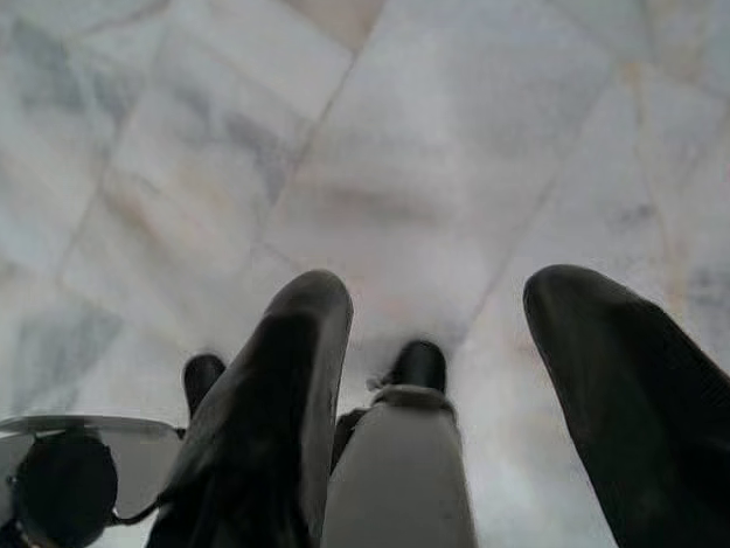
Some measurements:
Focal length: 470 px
Estimate, in the real 3D scene, the distance from the spot at [125, 189] to the spot at [493, 462]. Measure in meters.
=> Approx. 0.654 meters
Estimate, in the real 3D scene, the distance from the spot at [256, 70] to the spot at [603, 492]. Measure in meters.
=> Approx. 0.714 meters
Estimate, in the real 3D scene, the distance from the spot at [150, 298] to the spot at [67, 346]. Measure in meters.
=> Approx. 0.157 meters
does the spot at [493, 462] sit further than 0.3 meters away from the lens
=> Yes
